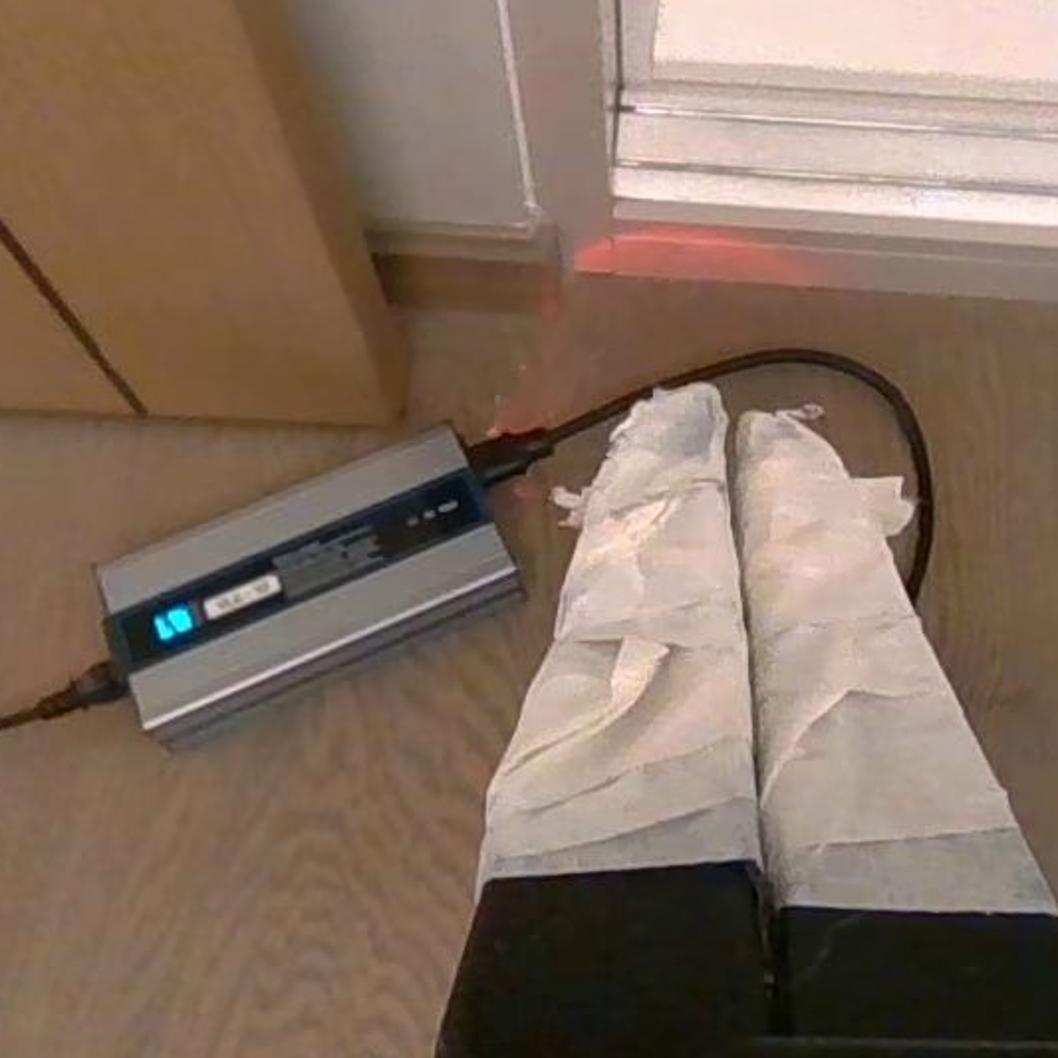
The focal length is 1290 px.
### Guess the length of the grey charger box. No need to be exact.
230 millimetres

### Quick one: depth of the grey charger box? No need to be exact.
742 millimetres

